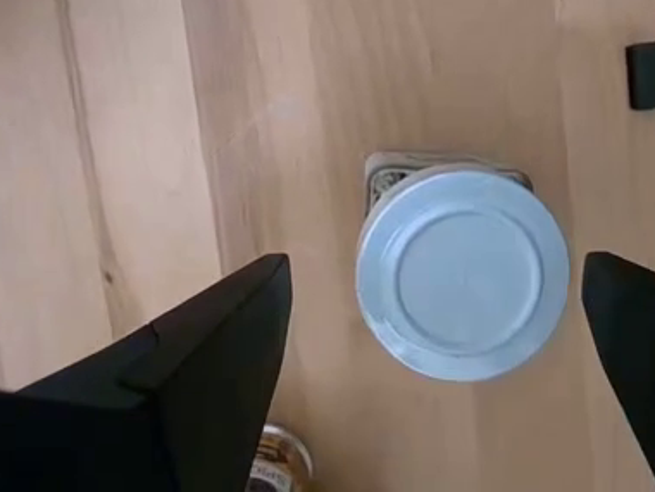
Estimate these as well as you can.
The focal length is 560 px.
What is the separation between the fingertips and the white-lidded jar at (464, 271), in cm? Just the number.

1.0

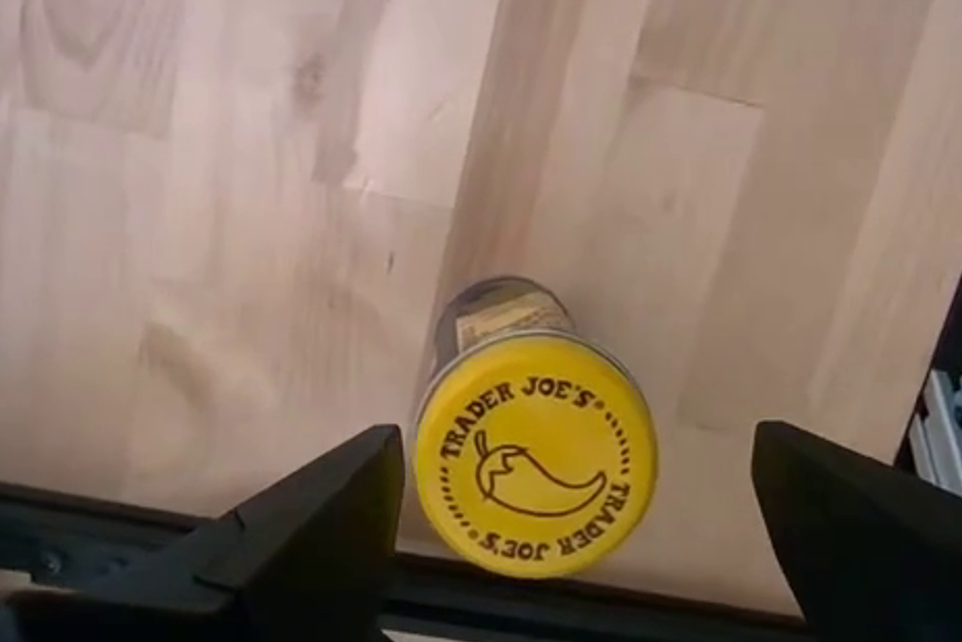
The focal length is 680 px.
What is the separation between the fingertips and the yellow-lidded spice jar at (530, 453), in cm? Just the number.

2.2

